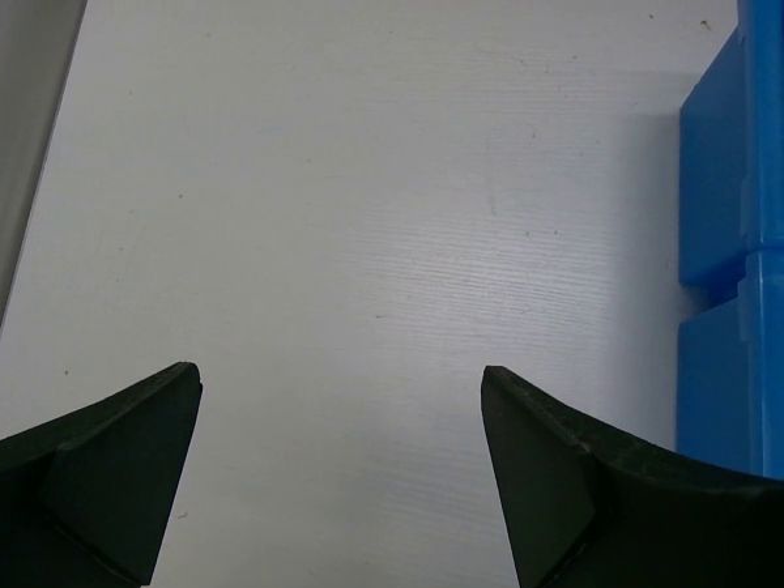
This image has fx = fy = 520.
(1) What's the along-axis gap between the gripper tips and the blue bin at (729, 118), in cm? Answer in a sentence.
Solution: Along the gripper's pointing direction, the blue bin at (729, 118) lies ahead of the fingertips by 17.2 centimeters.
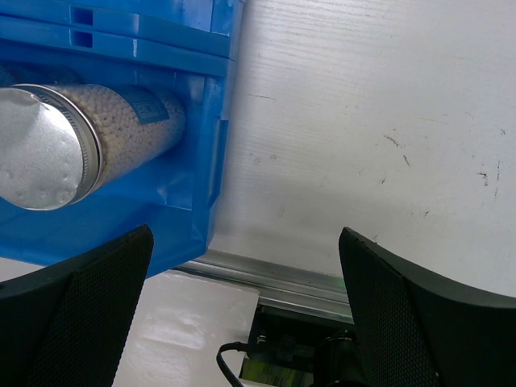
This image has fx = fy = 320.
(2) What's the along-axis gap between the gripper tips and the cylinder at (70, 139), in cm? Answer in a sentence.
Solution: Along the gripper's pointing direction, the cylinder at (70, 139) lies ahead of the fingertips by 2.6 centimeters.
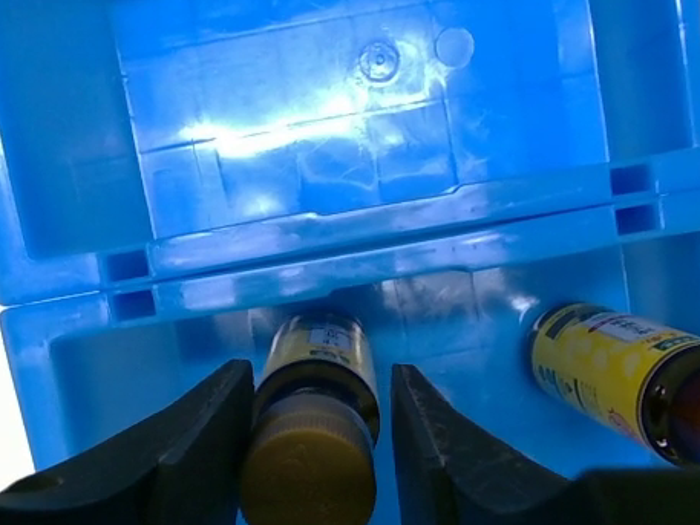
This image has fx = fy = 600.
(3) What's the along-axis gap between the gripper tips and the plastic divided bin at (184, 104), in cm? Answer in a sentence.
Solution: Along the gripper's pointing direction, the plastic divided bin at (184, 104) lies ahead of the fingertips by 15.2 centimeters.
